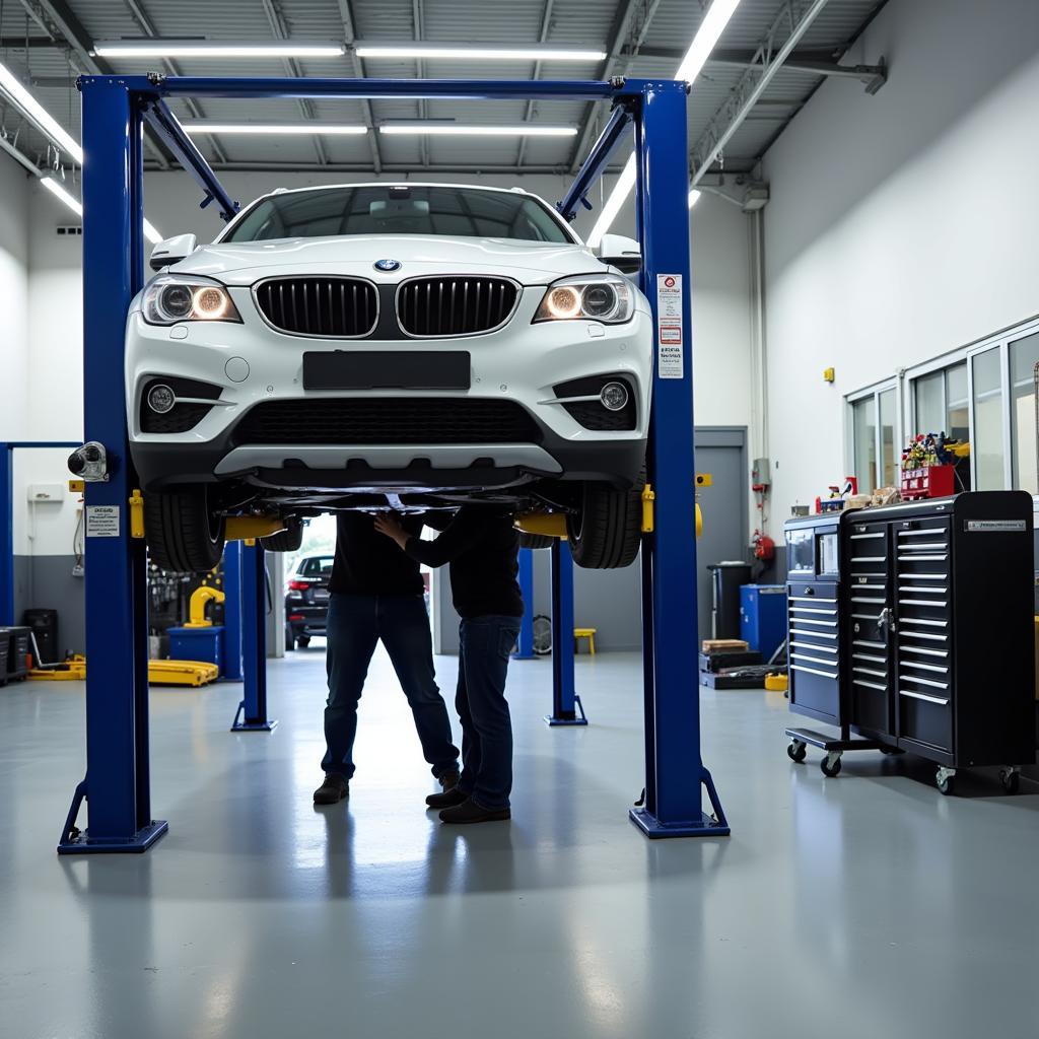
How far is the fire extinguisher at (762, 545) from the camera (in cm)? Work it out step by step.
Edges: (763, 533), (763, 563)
True size ≈ 34.9 cm
Apparent size = 563 - 533 = 30 px
Focal length ≈ 990 px
Depth = focal length * true size / apparent size = 990 * 34.9 / 30 = 1151.7 cm
